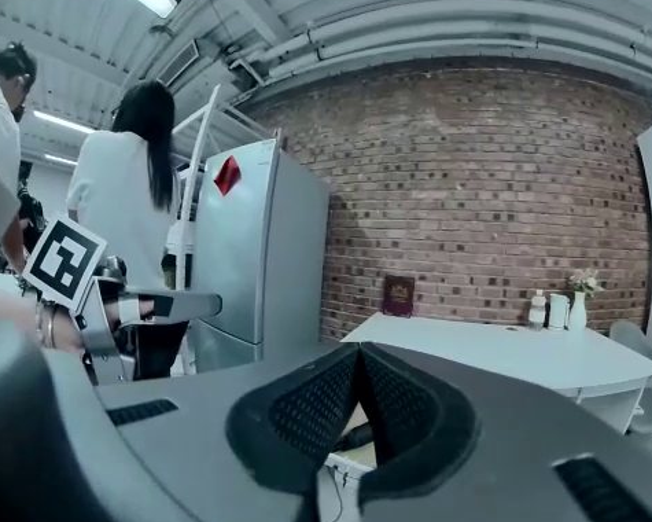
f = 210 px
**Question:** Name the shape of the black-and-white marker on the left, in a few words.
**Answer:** Square

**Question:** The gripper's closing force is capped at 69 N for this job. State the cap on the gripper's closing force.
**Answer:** The gripper's closing force is capped at 69 N.

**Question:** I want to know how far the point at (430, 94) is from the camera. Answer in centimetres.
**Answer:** 97.7cm

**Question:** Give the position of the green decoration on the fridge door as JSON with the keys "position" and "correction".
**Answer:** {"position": "upper part of the fridge door", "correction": "the decoration is red, not green"}

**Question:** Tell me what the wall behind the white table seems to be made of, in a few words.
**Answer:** Brick

